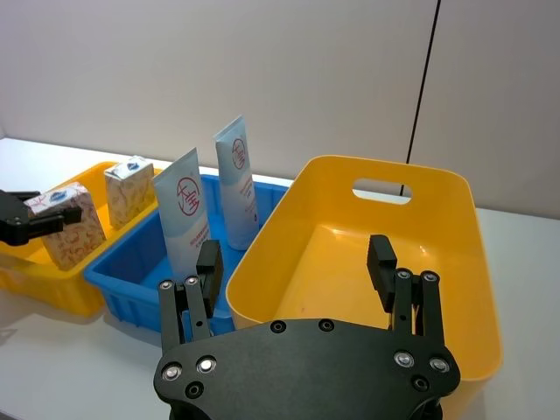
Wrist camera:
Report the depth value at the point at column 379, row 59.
53.1cm

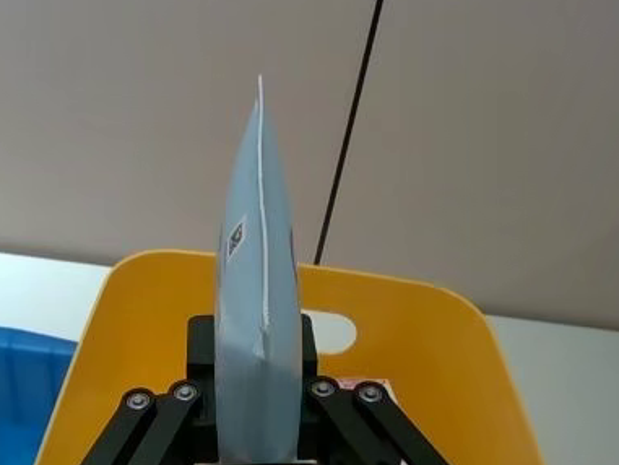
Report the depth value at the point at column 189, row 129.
44.7cm

